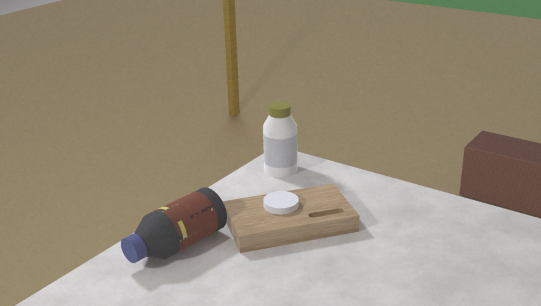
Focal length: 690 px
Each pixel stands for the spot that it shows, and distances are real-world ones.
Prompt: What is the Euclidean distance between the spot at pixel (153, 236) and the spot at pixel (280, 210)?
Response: roughly 159 millimetres

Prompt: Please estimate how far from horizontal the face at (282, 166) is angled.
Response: roughly 89 degrees

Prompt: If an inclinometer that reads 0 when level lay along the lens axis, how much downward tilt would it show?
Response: roughly 25 degrees

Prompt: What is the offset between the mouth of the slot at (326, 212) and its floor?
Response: roughly 6 millimetres

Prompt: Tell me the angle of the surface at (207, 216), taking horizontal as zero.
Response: roughly 66 degrees

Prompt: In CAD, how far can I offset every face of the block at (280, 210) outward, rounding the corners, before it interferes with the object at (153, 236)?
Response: roughly 5 millimetres

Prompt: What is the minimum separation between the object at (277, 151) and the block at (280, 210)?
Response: roughly 79 millimetres

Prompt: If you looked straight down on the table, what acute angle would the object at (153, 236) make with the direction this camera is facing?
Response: roughly 44 degrees

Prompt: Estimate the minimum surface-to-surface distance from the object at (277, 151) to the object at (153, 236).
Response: roughly 149 millimetres

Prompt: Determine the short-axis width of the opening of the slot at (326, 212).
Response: roughly 11 millimetres

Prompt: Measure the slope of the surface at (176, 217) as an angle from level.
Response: roughly 34 degrees

